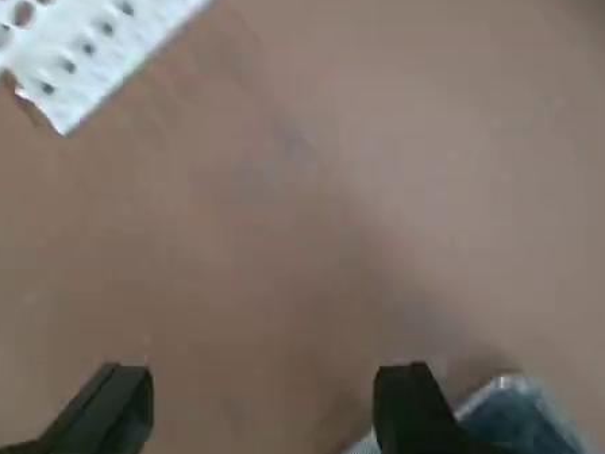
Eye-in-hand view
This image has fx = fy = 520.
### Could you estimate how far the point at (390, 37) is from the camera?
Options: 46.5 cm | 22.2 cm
46.5 cm

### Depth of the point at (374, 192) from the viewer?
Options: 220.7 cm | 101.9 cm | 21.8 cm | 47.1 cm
47.1 cm

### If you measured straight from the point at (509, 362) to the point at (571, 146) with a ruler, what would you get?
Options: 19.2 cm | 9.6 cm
19.2 cm

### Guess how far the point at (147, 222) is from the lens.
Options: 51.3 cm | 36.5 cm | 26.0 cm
51.3 cm

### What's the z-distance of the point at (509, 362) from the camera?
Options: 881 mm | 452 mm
452 mm

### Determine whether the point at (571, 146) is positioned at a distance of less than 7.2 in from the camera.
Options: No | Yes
No

